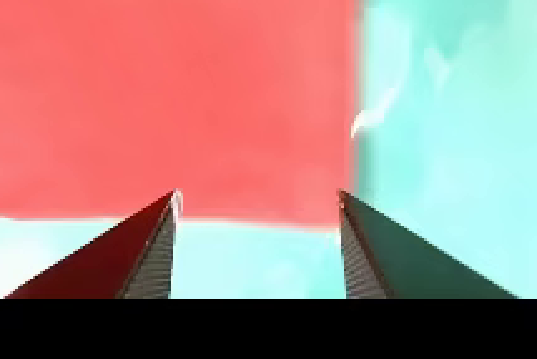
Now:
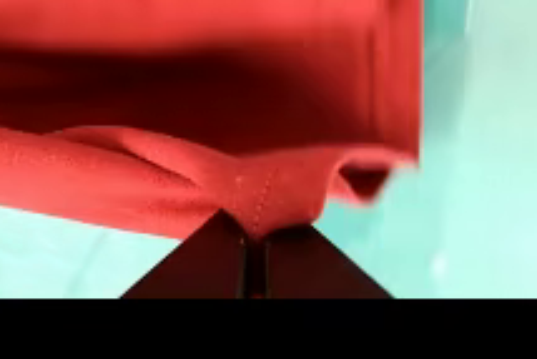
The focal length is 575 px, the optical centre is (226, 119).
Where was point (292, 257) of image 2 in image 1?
on the gripper
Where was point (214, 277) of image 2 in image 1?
on the gripper
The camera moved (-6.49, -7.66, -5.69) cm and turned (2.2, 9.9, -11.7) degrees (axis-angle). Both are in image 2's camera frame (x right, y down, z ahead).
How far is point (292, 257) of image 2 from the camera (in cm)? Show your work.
Match in image 1: it moves with the camera, so can't triangulate
Estimated depth: about 12.1 cm
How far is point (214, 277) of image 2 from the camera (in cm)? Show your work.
Match in image 1: it moves with the camera, so can't triangulate
Estimated depth: about 11.2 cm
